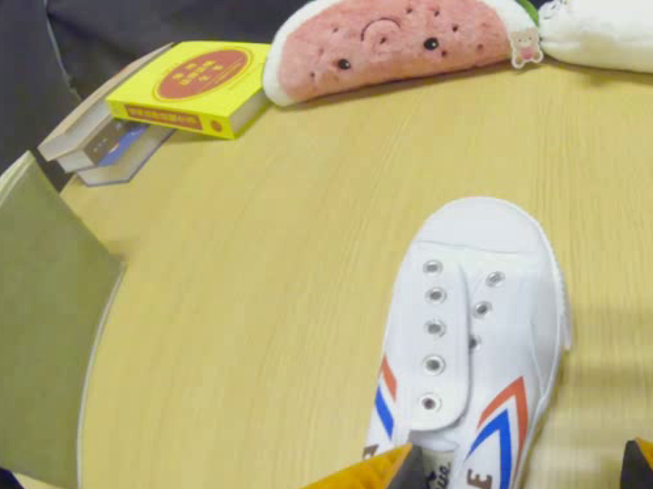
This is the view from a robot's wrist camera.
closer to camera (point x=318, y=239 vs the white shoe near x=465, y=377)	The white shoe near x=465, y=377
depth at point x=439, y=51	29.4 centimeters
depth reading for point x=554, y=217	18.3 centimeters
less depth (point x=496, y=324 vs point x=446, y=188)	Point x=496, y=324
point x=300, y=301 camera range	21.2 centimeters
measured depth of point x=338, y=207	24.8 centimeters
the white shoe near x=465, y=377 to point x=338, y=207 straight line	14.5 centimeters
